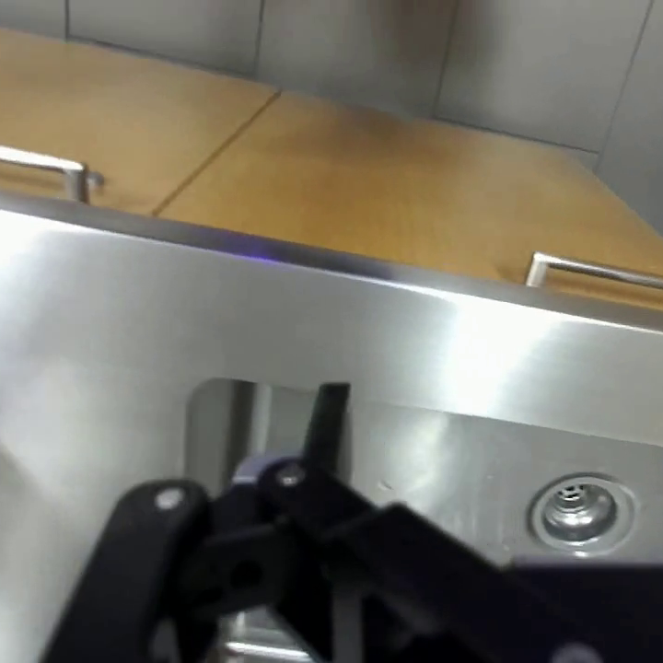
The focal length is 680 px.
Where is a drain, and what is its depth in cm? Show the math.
Pixel: (580, 509)
Endpoints: (529, 514), (633, 514)
Size in the image = 633 - 529 = 104 px
Real size: about 12.1 cm
Depth = focal length * real size / size in the image = 680 * 12.1 / 104 = 79.1 cm
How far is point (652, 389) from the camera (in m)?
0.393
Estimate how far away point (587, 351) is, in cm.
37.9
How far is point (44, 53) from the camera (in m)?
0.879
